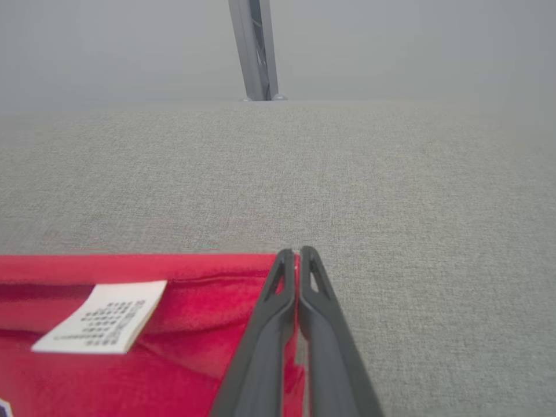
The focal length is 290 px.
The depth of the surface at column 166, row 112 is 13.8 in.
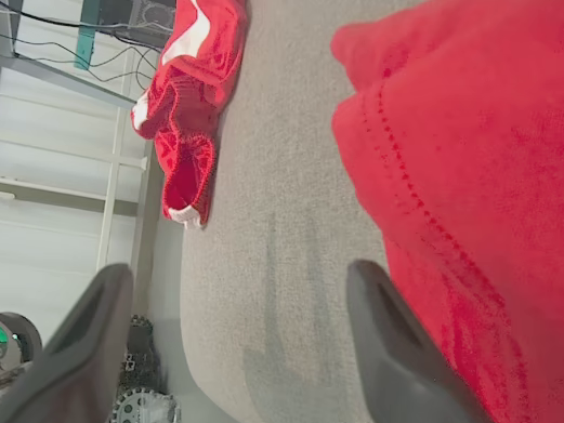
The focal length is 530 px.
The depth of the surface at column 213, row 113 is 16.3 in.
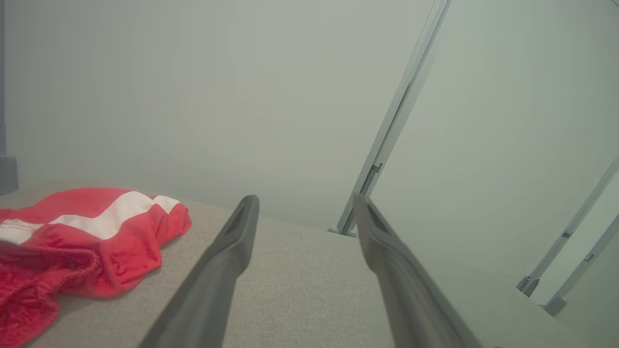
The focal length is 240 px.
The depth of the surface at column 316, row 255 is 15.3 in.
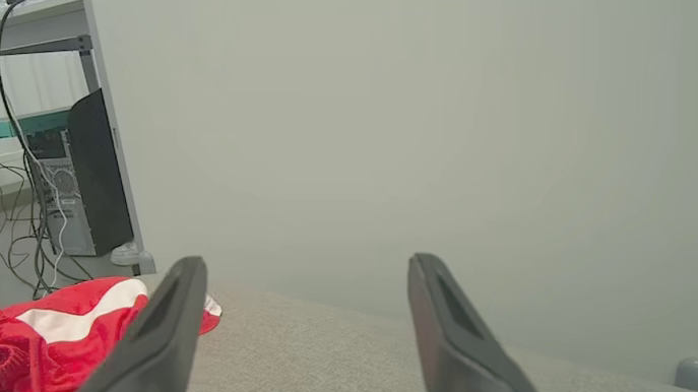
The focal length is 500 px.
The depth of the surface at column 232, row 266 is 35.8 in.
